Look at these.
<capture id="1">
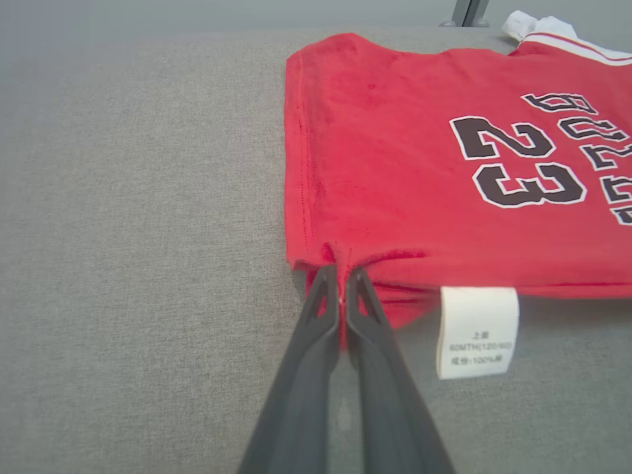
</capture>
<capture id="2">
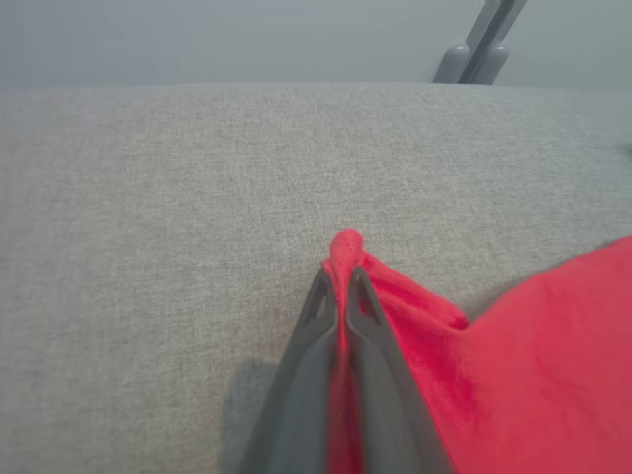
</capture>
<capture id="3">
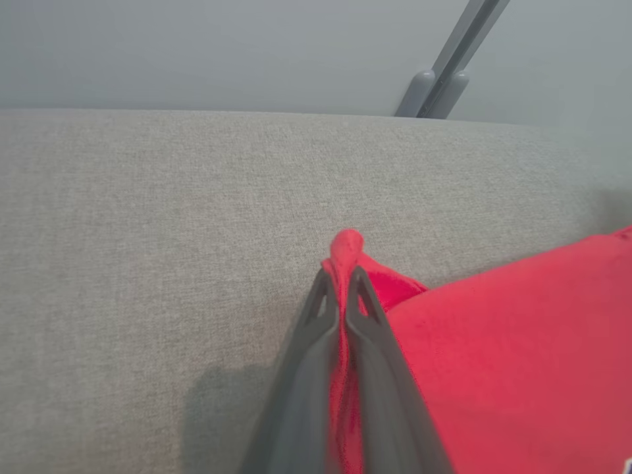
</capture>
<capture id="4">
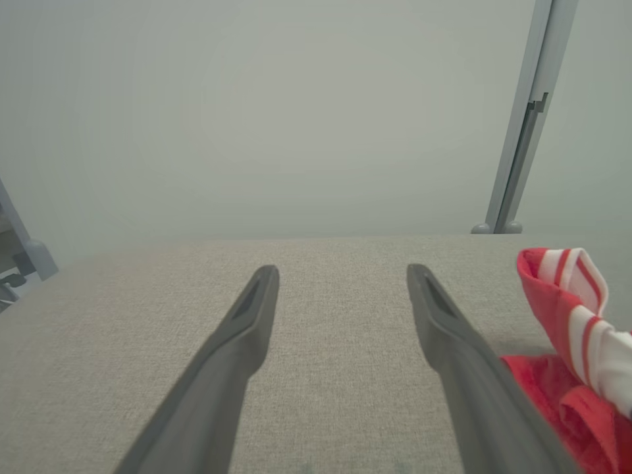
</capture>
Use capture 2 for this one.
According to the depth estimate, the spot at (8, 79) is 15.1 in from the camera.
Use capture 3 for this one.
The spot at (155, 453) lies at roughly 4.7 in from the camera.
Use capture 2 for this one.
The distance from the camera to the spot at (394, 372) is 2.5 in.
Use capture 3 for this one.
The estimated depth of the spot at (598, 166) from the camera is 11.6 in.
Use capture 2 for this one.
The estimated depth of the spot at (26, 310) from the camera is 4.3 in.
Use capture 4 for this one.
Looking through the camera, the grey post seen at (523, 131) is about 23.6 in away.
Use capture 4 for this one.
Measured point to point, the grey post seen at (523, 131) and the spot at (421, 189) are 9.0 in apart.
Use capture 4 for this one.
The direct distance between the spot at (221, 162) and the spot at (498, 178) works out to 21.6 in.
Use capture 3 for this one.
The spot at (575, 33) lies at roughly 20.1 in from the camera.
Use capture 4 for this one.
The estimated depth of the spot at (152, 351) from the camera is 9.8 in.
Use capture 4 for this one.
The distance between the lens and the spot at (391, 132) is 23.3 in.
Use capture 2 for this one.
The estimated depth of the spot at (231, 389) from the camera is 4.0 in.
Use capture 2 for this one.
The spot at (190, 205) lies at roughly 5.3 in from the camera.
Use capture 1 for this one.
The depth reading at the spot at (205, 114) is 11.3 in.
